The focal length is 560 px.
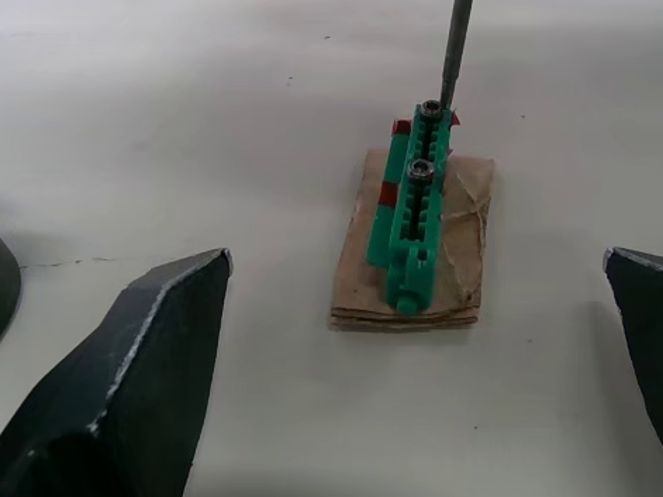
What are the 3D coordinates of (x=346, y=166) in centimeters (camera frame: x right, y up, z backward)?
(0.4, 1.9, -12.9)

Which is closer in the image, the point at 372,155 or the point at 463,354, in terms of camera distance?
the point at 463,354

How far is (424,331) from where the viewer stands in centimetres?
9.8

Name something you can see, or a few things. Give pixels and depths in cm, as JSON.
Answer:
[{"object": "green block", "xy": [414, 206], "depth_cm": 10.0}]

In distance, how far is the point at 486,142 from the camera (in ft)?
0.427

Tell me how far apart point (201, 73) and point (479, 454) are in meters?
0.126

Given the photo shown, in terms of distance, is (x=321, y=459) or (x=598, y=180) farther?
(x=598, y=180)

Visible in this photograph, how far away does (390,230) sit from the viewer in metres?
0.101

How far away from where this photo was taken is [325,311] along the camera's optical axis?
103 mm

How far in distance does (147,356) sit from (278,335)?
34 millimetres

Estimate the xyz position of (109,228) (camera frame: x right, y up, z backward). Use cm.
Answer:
(-4.7, 0.4, -12.2)

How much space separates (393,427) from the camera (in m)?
0.088

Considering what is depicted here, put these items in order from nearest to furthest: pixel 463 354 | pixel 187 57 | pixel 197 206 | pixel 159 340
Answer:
1. pixel 159 340
2. pixel 463 354
3. pixel 197 206
4. pixel 187 57

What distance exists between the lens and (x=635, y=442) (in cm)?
8.2

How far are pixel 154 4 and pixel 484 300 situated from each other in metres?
0.156

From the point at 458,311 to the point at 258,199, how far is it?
0.052m

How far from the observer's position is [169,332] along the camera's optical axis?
0.252 ft

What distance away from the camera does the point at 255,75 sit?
15.7 centimetres
